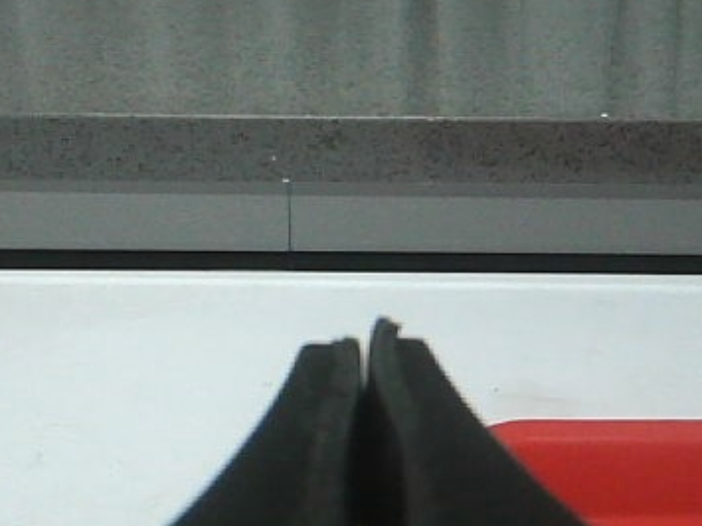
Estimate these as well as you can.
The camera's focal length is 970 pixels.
**I want to know how far the surface at (x=299, y=414) is from the camera. (Unit: centimeters) No need to be exact. Just the number.**
10

**The surface at (x=501, y=248) or the surface at (x=210, y=447), which one's closer?**
surface at (x=210, y=447)

**Depth of the surface at (x=20, y=202) from the viewer, in centimeters? No need to be exact. Just the number.**
57

